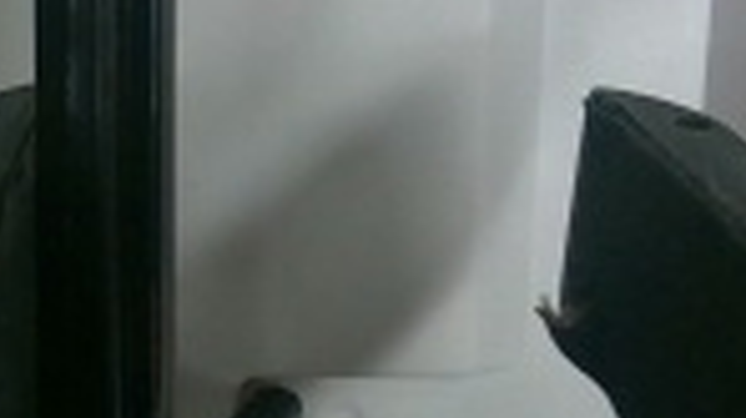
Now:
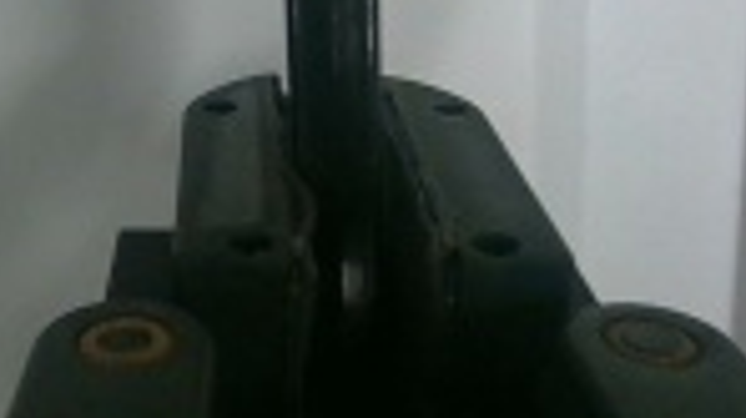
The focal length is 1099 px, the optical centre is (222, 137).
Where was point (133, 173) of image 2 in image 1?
hidden
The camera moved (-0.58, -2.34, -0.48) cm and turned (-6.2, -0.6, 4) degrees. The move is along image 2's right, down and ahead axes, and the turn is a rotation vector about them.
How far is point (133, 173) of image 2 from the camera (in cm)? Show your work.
Match in image 1: hidden, so can't triangulate
Depth ≈ 15.5 cm
